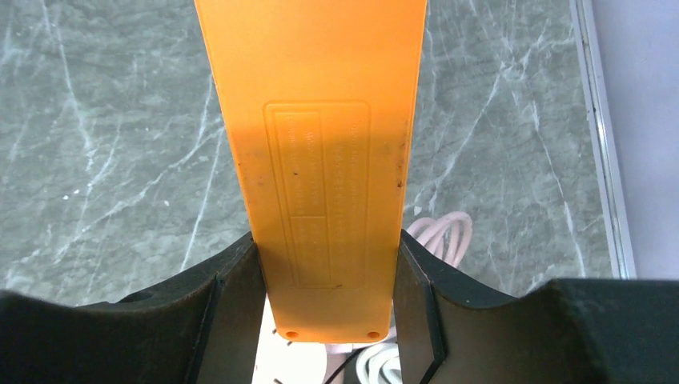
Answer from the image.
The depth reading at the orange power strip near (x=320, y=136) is 9.7 cm.
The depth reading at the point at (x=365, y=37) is 8.2 cm.
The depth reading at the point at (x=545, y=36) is 37.2 cm.
